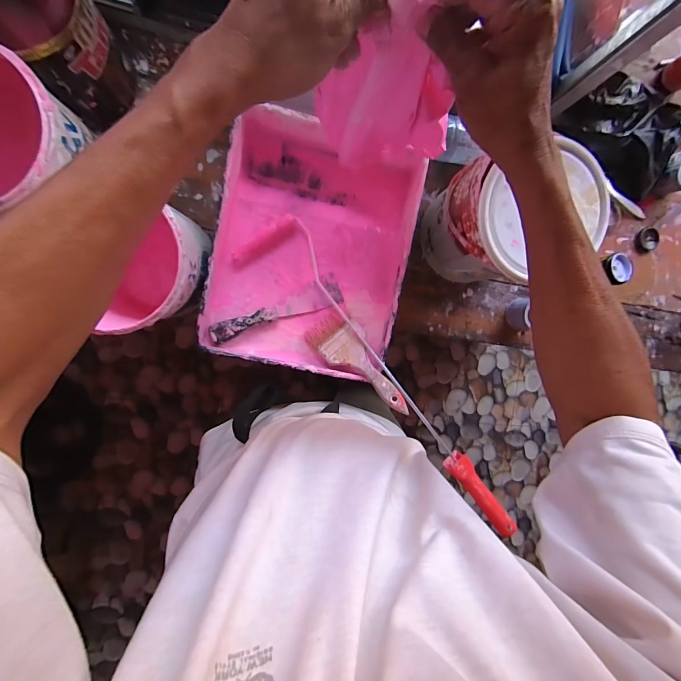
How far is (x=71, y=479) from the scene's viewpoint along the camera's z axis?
4.224 ft

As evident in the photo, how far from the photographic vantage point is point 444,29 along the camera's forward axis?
21.5 cm

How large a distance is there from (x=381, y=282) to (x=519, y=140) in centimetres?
33.7

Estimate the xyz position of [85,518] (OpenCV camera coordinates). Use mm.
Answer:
(-972, 681, 1306)

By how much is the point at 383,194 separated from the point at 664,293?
0.626m

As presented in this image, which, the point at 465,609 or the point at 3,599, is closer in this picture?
the point at 3,599

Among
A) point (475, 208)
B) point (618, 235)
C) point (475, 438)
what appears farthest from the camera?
point (475, 438)

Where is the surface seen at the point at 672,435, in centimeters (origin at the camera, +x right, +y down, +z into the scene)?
(159.7, 45.9, 164.4)

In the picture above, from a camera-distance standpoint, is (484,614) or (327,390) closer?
(484,614)

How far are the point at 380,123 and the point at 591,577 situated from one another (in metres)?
0.392

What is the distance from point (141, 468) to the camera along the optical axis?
1.312 metres

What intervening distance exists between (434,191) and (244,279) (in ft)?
1.229

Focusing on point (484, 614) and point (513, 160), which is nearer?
point (484, 614)

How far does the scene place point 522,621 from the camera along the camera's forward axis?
0.192 metres

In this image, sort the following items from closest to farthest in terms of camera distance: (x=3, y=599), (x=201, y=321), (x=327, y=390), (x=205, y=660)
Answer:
(x=3, y=599)
(x=205, y=660)
(x=201, y=321)
(x=327, y=390)

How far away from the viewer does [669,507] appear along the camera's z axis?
0.212m

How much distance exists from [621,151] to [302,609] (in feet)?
2.582

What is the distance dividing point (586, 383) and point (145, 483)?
1.496 meters

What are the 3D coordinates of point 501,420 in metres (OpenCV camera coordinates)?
(0.695, 0.344, 1.478)

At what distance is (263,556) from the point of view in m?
0.230

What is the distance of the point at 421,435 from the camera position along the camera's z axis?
143.4 cm

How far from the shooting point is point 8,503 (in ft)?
0.476

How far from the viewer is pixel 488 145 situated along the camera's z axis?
23.9cm
